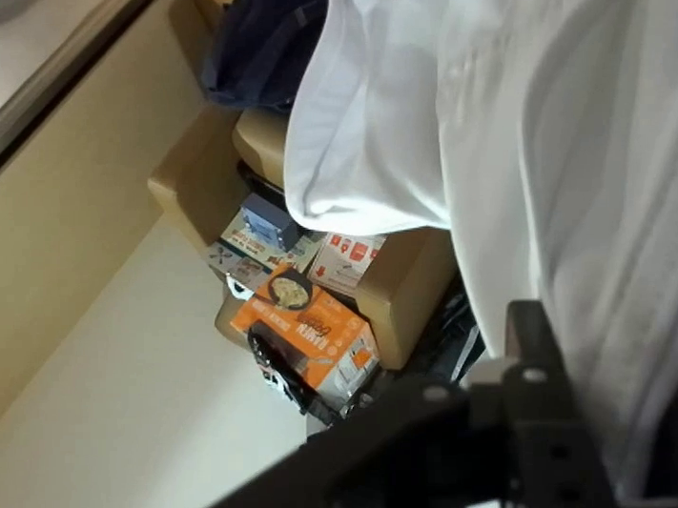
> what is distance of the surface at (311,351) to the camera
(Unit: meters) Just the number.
1.68
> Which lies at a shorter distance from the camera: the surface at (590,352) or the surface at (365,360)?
surface at (590,352)
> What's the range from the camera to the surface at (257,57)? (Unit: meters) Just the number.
1.67
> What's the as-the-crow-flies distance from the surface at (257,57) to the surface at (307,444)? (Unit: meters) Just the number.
1.64
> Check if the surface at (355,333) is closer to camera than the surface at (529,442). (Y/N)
N
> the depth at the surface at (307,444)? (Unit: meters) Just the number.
0.11
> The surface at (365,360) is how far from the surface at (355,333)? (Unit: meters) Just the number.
0.14
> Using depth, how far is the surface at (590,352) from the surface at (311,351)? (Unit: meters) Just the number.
1.56
